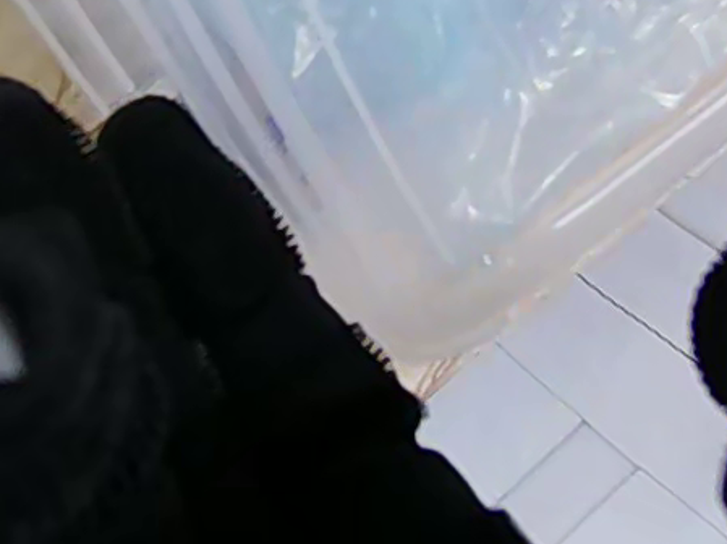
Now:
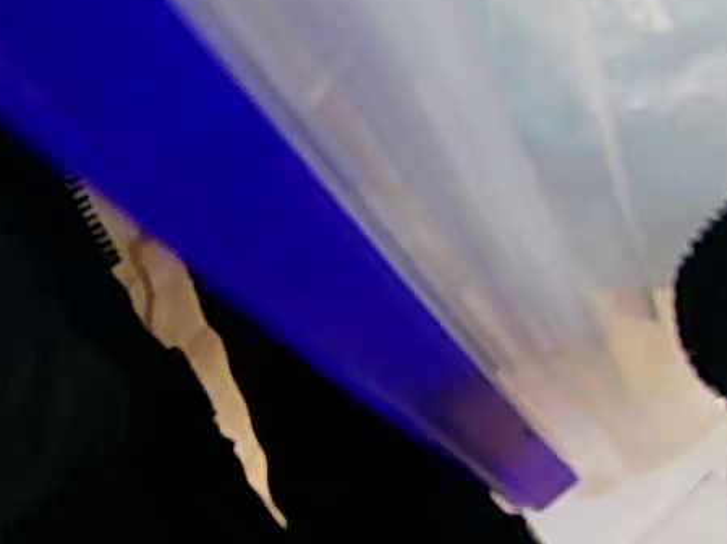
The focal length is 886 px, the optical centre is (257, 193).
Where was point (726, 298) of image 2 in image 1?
on the gripper
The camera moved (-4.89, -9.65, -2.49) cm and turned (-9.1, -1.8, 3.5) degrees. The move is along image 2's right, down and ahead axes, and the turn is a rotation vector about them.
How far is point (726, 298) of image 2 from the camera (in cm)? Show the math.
Same point in image 1: it moves with the camera, so can't triangulate
Depth by eye ≈ 10.6 cm
